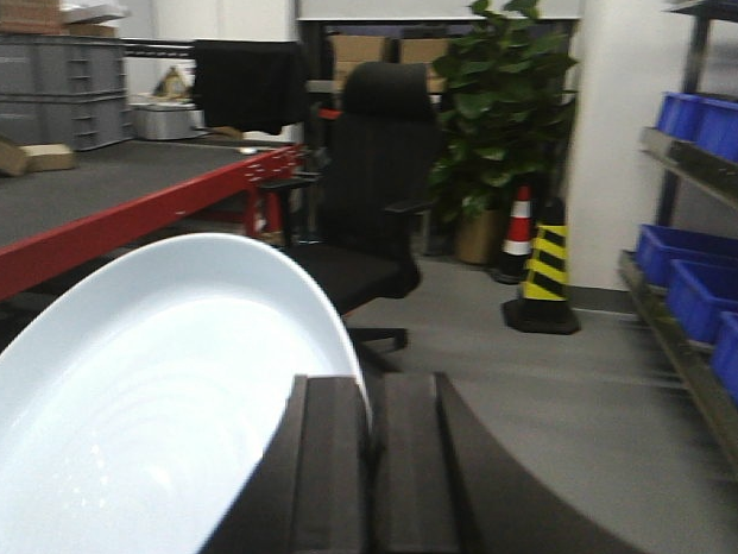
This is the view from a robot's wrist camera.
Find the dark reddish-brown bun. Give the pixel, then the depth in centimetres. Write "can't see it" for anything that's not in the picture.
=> can't see it
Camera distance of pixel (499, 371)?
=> About 228.5 cm from the camera.
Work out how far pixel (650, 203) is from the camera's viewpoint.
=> Pixel (650, 203) sits about 258.3 cm away.
